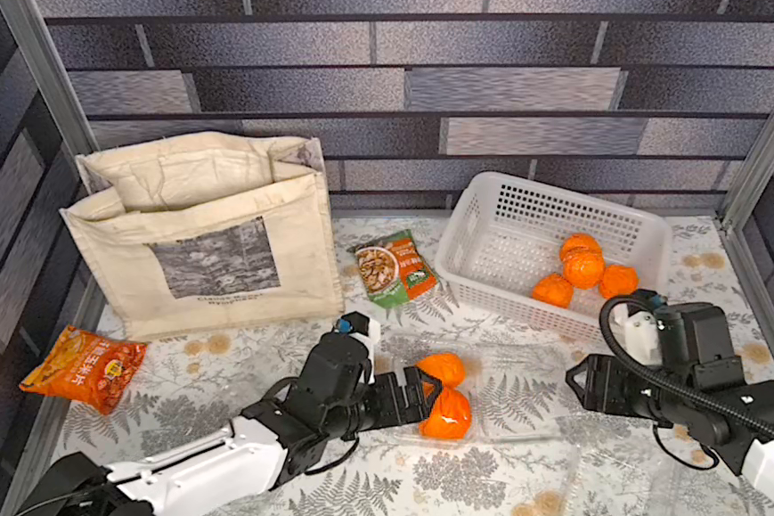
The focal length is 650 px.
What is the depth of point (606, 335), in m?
0.640
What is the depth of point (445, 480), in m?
0.910
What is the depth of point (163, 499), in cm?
48.4
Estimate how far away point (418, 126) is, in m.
1.133
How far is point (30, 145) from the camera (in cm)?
99.5
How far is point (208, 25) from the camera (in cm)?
98.7
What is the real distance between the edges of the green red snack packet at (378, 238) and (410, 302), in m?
0.131
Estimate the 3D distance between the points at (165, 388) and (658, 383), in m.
0.733
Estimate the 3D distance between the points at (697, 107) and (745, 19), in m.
0.161
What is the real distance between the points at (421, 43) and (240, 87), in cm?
30.8
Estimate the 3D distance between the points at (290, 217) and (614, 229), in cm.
56.7
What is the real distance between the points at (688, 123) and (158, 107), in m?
0.918
